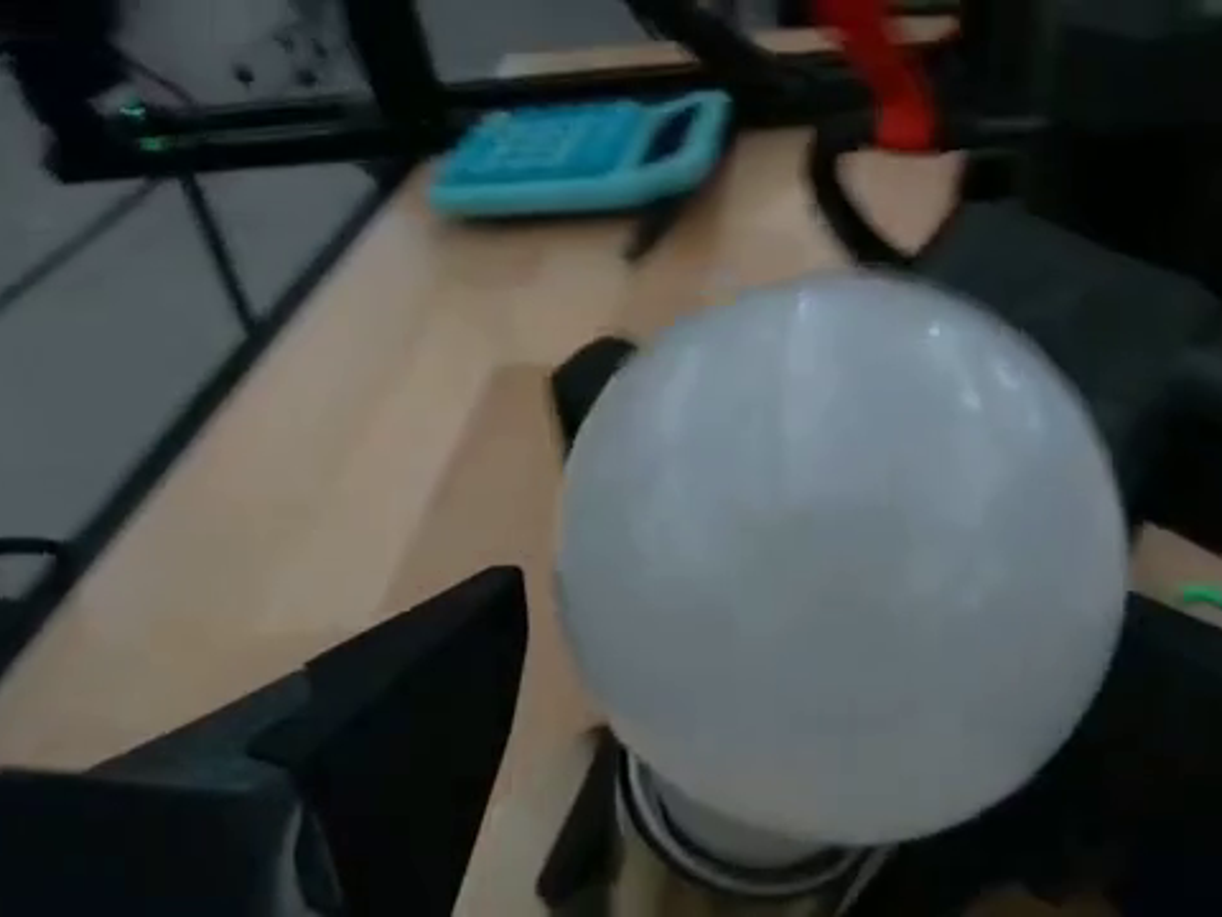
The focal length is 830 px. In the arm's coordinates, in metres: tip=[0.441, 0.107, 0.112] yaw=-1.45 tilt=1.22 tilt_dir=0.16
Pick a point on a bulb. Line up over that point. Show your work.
Bulb: at (843, 551)
Going straight down, the gripper lands at: (782, 601)
Gap right in the image ≈ 0.005 m
Gap up in the image ≈ -0.022 m (measured parallel to the ground, though from here the point appears above the landing spot)
Image right, in the arm's axes = (cos(yaw), sin(yaw)) = (cos(-1.45), sin(-1.45)) = (0.121, -0.993)
Image up, in the arm's axes = (-sin(yaw), cos(yaw)) = (0.993, 0.121)
Move = gap right × image right + gap up × image up = 0.005 × (0.121, -0.993) + (-0.022) × (0.993, 0.121) = (-0.021, -0.008) m
Goal = tip + move = (0.441, 0.107) + (-0.021, -0.008) = (0.420, 0.099) m
Length of the move = √((-0.021)² + (-0.008)²) = 0.022 m
Lined up before the move (within 0.02 m)? 0.022 ≥ 0.02, so no
